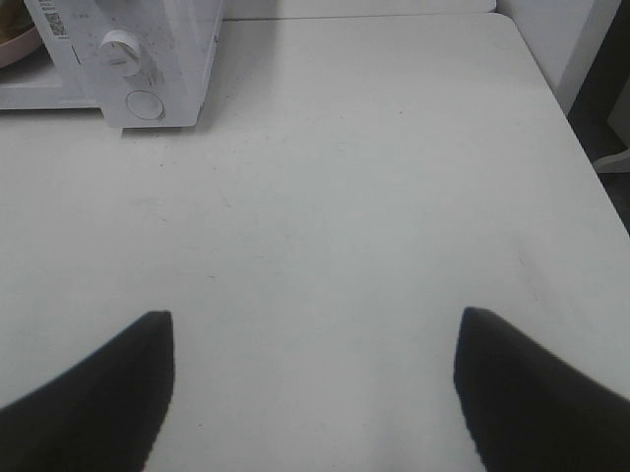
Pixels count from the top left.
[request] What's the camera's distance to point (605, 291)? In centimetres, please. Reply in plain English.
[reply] Seen from the camera, point (605, 291) lies at a depth of 40.1 centimetres.
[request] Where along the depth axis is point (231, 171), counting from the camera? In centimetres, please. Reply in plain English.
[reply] In camera coordinates, point (231, 171) has a depth of 50.0 centimetres.
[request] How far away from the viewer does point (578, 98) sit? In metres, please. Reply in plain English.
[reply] Point (578, 98) is at a depth of 0.619 metres.
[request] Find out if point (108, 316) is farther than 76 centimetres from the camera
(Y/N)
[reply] N
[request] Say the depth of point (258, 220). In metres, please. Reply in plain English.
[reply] In this image, the depth of point (258, 220) is roughly 0.457 metres.
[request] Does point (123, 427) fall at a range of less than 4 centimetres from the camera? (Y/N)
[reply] N
